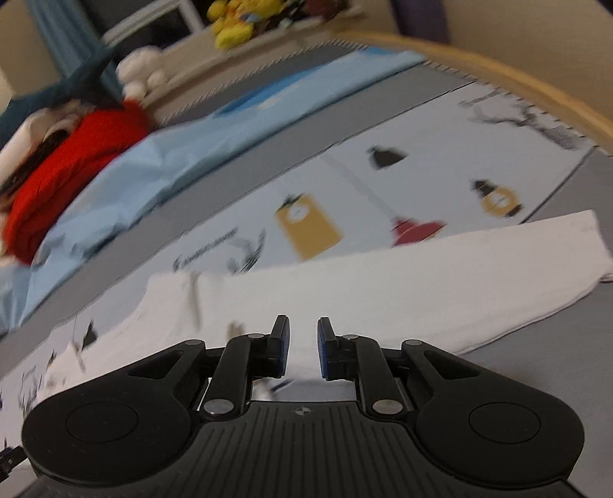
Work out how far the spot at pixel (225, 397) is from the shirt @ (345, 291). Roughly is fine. The distance separating the spot at pixel (225, 397) and the shirt @ (345, 291) is roughly 26 cm.
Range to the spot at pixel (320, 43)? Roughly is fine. The camera sees the spot at pixel (320, 43) at a depth of 97 cm.
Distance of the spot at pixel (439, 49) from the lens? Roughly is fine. Along the camera's viewing axis, the spot at pixel (439, 49) is 56 cm out.
